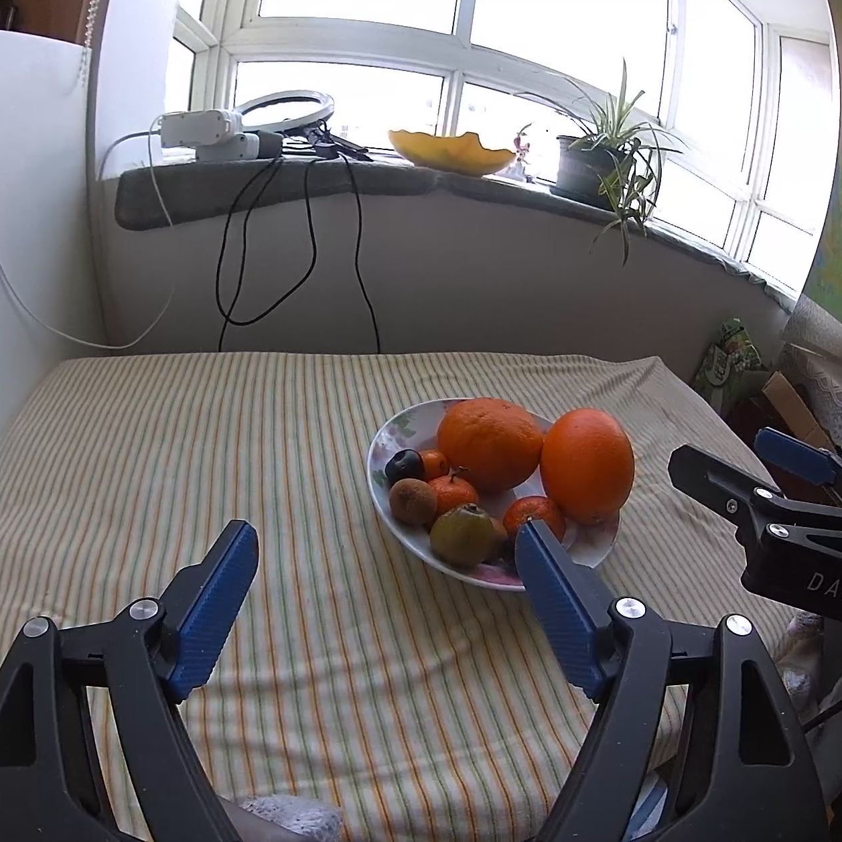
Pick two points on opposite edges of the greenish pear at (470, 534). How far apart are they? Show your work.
Physical span ≈ 3.3 cm
Edges: (449, 564), (486, 513)
Span in the image = √((486 − 449)² + (564 − 513)²) = 63 px
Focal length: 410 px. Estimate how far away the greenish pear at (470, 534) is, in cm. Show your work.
Distance = focal length × physical span / span in the image = 410 × 3.3 / 63 = 21.5 cm
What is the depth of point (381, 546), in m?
0.245
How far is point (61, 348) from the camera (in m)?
0.376
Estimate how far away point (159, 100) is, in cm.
49.0
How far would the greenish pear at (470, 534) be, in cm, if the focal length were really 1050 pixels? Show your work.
Distance = focal length × physical span / span in the image = 1050 × 3.3 / 63 = 55.0 cm
